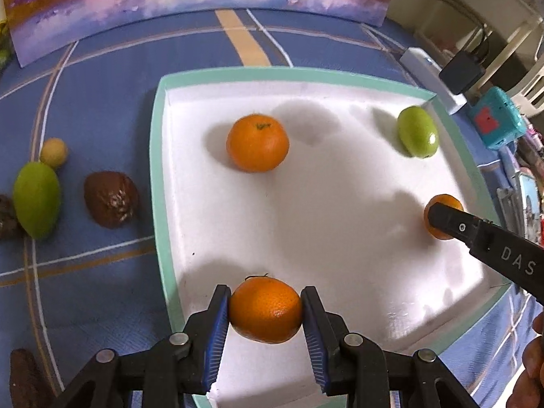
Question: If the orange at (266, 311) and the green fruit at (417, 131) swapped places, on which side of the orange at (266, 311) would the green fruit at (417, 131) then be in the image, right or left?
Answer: left

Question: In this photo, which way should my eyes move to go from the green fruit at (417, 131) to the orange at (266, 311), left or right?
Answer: left

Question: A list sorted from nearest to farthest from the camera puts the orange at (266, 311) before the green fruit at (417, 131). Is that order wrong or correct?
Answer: correct

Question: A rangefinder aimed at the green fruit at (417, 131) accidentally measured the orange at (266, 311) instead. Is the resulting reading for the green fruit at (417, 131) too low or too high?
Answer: too low

